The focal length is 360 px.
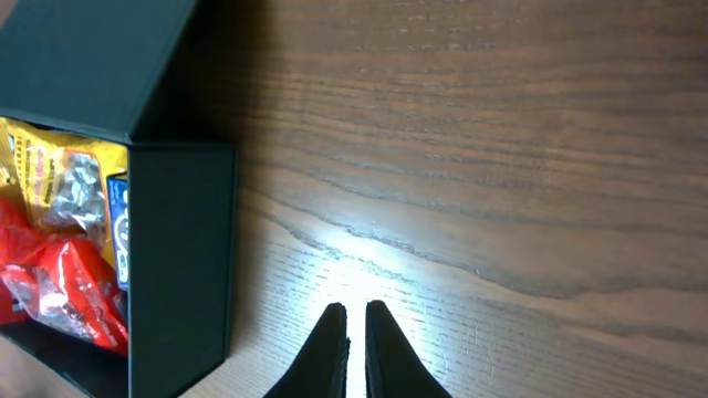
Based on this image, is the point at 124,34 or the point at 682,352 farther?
the point at 124,34

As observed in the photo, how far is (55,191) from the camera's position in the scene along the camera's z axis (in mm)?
269

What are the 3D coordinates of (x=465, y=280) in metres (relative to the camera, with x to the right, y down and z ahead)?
(0.064, 0.046, 0.200)

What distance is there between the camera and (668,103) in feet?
0.494

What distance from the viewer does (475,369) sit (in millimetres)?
205

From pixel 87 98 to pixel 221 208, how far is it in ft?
0.336

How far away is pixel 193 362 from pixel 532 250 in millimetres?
243

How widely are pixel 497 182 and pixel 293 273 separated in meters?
0.147

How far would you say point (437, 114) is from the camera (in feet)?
0.633

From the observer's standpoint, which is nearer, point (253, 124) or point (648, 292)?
point (648, 292)

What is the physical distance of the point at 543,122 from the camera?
17.2 centimetres

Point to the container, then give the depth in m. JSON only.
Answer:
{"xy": [178, 254], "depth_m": 0.231}

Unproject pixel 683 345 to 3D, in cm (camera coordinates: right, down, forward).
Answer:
(15.0, 6.7, 16.1)

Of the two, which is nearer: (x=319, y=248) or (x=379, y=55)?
(x=379, y=55)

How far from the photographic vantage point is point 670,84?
0.491ft

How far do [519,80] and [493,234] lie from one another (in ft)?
0.259

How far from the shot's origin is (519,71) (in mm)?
173

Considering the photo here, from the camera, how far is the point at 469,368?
0.206 m
